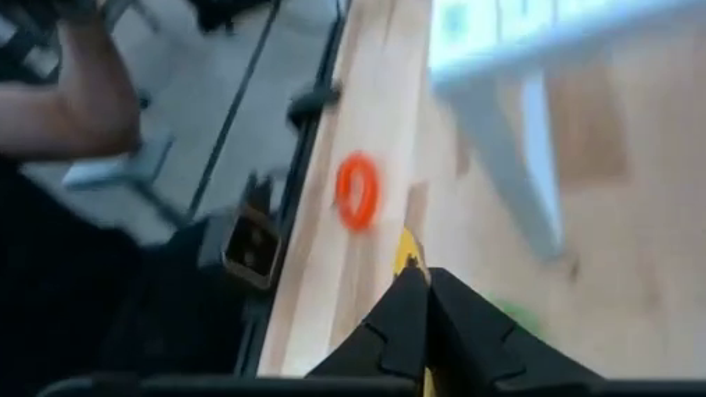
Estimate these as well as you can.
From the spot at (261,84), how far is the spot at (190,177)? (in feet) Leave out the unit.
2

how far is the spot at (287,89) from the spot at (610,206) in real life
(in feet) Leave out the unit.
8

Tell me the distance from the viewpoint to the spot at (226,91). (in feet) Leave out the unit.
9

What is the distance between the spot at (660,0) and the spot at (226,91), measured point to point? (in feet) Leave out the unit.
9

